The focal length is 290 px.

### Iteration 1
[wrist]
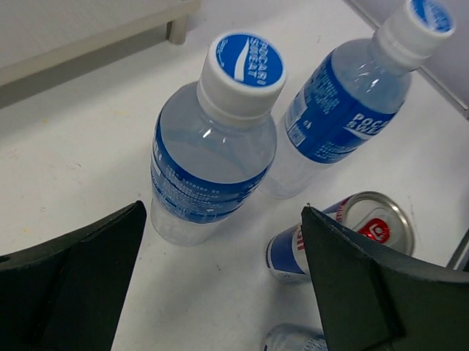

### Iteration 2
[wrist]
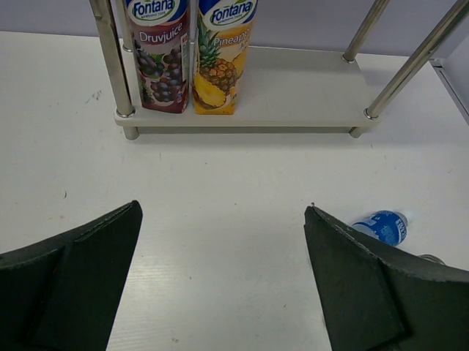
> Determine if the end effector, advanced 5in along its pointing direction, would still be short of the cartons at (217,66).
Yes.
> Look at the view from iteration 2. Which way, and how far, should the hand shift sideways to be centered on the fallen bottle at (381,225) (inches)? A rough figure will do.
right by 9

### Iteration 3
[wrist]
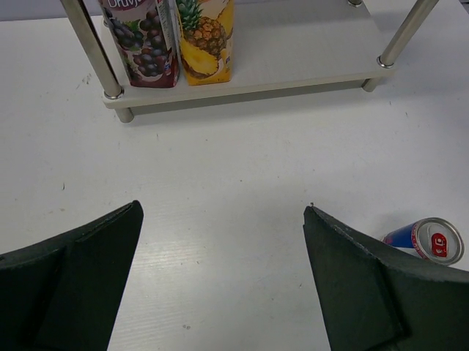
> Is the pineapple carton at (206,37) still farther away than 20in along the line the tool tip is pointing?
No.
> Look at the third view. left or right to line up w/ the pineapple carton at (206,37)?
left
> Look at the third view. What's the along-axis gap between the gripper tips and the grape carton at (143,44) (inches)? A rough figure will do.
11
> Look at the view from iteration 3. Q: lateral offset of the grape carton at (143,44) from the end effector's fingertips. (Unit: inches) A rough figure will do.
left by 4
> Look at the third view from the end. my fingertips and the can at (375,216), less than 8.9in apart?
Yes.
